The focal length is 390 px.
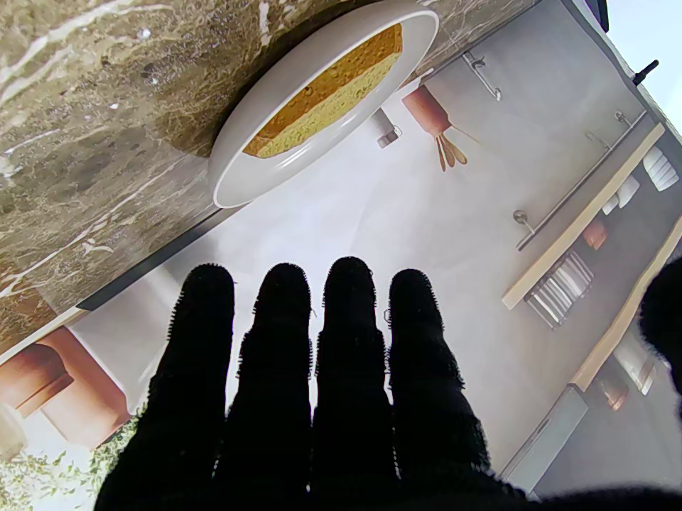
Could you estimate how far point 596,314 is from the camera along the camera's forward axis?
77.1 cm

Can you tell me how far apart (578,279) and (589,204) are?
0.175 m

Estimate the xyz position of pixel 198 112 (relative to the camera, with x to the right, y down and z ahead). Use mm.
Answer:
(-97, -98, 267)

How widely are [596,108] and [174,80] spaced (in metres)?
1.003

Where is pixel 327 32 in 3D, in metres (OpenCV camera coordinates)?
(-0.008, -0.146, 0.253)

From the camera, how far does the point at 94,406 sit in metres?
0.546

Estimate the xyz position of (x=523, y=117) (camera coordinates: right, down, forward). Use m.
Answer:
(0.398, -0.302, 0.830)

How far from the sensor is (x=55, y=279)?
0.364 meters

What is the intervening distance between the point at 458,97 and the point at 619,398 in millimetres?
686

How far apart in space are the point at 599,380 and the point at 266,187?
73.6 cm

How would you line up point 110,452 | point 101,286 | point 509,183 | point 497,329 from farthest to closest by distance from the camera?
point 509,183 > point 497,329 > point 110,452 > point 101,286

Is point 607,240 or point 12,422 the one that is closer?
point 12,422

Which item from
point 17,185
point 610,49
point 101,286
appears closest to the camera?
point 17,185

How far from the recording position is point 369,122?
28.96 inches

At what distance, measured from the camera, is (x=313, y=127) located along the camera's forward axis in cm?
34.7

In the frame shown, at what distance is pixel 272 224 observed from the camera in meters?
0.656

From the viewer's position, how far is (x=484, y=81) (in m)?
0.825

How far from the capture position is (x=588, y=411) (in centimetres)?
72.2

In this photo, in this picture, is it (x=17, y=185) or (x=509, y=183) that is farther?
(x=509, y=183)

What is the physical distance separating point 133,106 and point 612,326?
0.904 m

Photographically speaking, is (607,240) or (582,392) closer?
(582,392)

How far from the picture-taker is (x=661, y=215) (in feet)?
2.868

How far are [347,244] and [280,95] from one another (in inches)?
17.58
